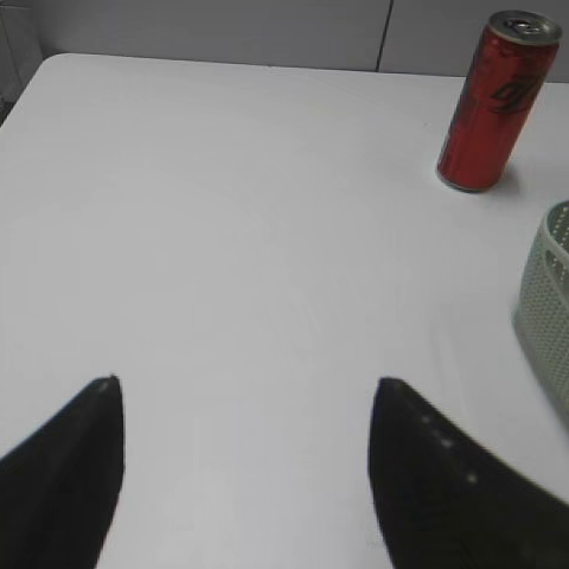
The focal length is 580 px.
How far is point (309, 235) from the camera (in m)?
0.495
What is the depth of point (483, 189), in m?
0.533
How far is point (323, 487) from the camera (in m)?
0.351
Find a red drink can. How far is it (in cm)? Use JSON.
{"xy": [515, 53], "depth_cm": 43.3}
